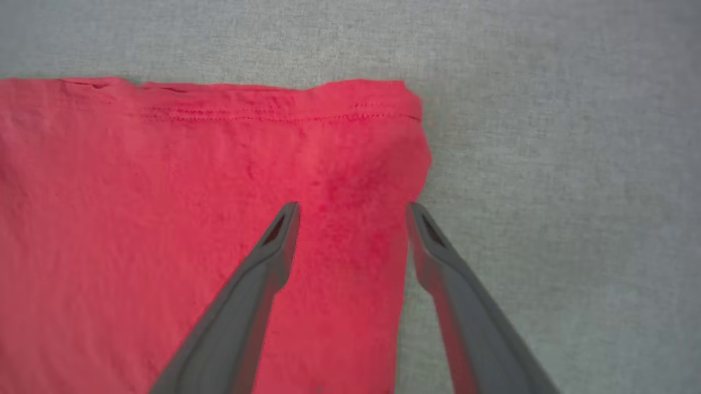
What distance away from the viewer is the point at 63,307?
0.169 metres

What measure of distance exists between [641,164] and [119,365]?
332mm

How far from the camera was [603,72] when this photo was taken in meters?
0.139

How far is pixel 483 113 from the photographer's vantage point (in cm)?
14.5

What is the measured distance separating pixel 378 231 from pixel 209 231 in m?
0.102

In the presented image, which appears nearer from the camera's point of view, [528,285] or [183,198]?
[528,285]

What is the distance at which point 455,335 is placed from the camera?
0.064 m

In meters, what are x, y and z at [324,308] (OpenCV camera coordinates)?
(-0.014, 0.066, 0.153)

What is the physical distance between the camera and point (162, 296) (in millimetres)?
164

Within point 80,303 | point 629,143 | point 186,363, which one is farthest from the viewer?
point 80,303

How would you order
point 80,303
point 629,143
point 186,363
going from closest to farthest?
point 186,363 → point 629,143 → point 80,303

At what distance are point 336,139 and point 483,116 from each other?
8.1 centimetres

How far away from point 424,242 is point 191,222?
0.468 ft

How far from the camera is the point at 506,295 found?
14.4 centimetres

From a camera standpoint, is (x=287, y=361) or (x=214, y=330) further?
(x=287, y=361)

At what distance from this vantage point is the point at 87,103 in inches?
6.75

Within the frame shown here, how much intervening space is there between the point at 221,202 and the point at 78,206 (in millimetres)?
104

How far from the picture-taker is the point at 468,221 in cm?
14.5

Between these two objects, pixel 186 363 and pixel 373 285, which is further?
pixel 373 285

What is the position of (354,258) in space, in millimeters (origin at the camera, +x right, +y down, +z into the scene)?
(3, 36, 153)

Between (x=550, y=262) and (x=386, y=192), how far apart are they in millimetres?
96

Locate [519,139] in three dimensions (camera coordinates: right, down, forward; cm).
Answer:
(9.2, -2.9, 14.2)

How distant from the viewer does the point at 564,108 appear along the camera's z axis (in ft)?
0.460
